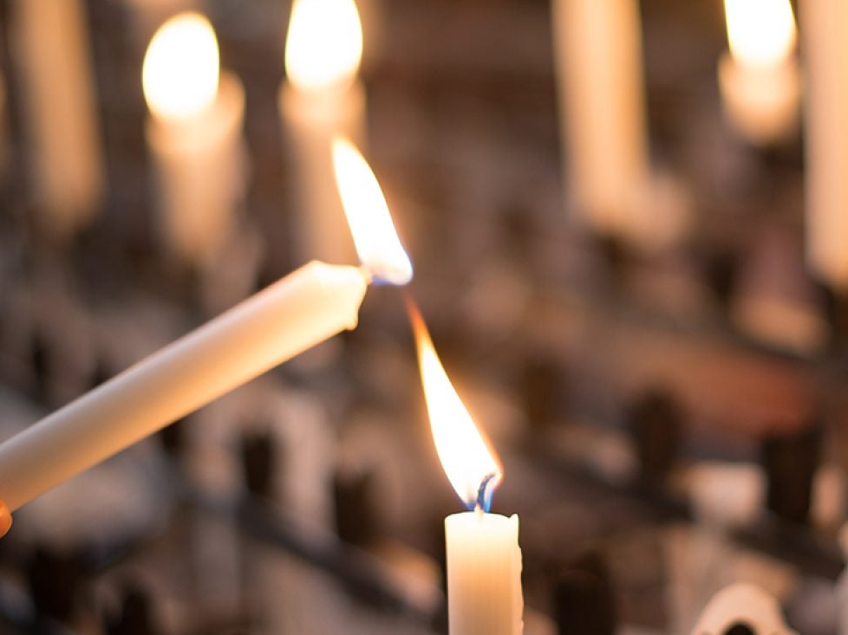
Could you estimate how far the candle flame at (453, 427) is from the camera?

About 0.537 metres

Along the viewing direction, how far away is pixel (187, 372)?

About 0.532 metres

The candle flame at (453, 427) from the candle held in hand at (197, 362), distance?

About 0.067 metres

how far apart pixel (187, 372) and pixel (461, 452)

About 0.073 metres

